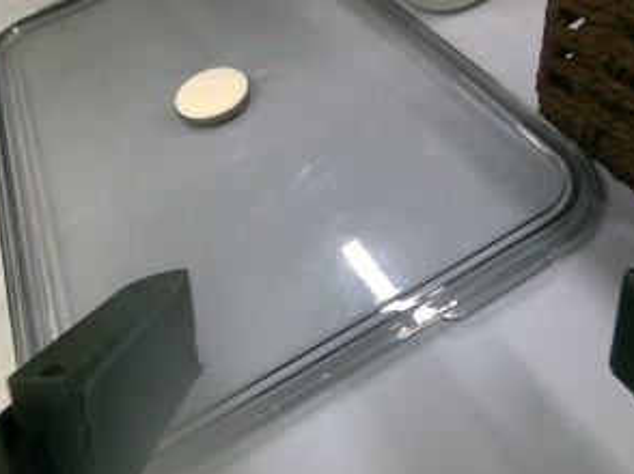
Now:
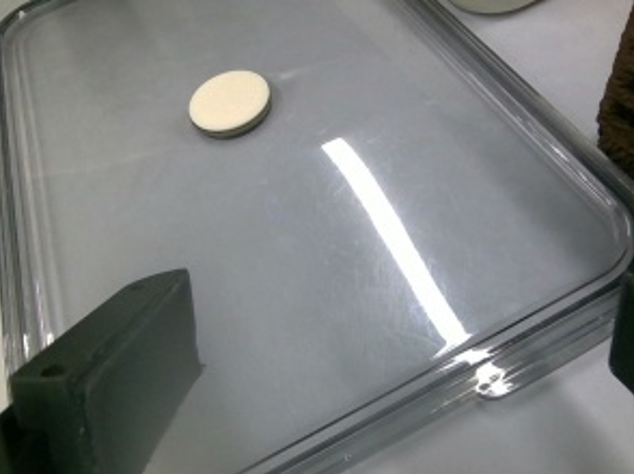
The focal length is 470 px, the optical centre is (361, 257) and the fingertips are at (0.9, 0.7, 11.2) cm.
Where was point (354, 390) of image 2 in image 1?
[331, 323]
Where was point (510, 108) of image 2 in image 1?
[462, 87]
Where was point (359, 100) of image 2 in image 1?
[328, 88]
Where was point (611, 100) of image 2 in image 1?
[545, 69]
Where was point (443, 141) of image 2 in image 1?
[404, 117]
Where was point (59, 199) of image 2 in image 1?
[56, 185]
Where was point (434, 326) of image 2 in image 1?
[400, 265]
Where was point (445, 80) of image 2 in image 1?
[404, 68]
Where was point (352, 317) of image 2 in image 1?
[328, 265]
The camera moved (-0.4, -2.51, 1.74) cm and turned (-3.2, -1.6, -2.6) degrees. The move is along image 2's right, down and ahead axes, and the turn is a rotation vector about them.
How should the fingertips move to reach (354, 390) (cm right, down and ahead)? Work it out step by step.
In image 1: (331, 323)
Lens distortion: small
Corrected for the turn = (331, 323) rotated by (3.2, 1.6, 2.6) degrees = (342, 295)
Shift in y = 295 - 390 = -95 px
Pixels from centre = 295 - 257 = 38 px
Depth = (focal length * move down - pixels from centre * move ahead) / shift = (470 * (-2.51) - 38 * 1.74) / (-95) = (-1179.7 - 66.12) / (-95) = -1245.82 / (-95) = 13.1 cm
Right of the camera = (x - centre x) * depth / focal length = (354 - 361) * 13.1 / 470 = -0.2 cm
Down from the camera = (y - centre y) * depth / focal length = (390 - 257) * 13.1 / 470 = 3.7 cm
Offset = (right, down, depth) - fingertips = (-0.2, 3.7, 13.1) - (0.9, 0.7, 11.2) = (-1.1, 3.0, 1.9) cm
Between the fingers? no
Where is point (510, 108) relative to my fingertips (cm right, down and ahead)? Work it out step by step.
In image 1: (462, 87)
Lens distortion: small
Corrected for the turn = (462, 87) rotated by (3.2, 1.6, 2.6) degrees = (487, 61)
Shift in y = 61 - 108 = -47 px
Pixels from centre = 61 - 257 = -196 px
Depth = (focal length * move down - pixels from centre * move ahead) / shift = (470 * (-2.51) - (-196) * 1.74) / (-47) = (-1179.7 - (-341.04)) / (-47) = -838.66 / (-47) = 17.8 cm
Right of the camera = (x - centre x) * depth / focal length = (510 - 361) * 17.8 / 470 = 5.6 cm
Down from the camera = (y - centre y) * depth / focal length = (108 - 257) * 17.8 / 470 = -5.6 cm
Offset = (right, down, depth) - fingertips = (5.6, -5.6, 17.8) - (0.9, 0.7, 11.2) = (4.7, -6.3, 6.6) cm
Between the fingers? no
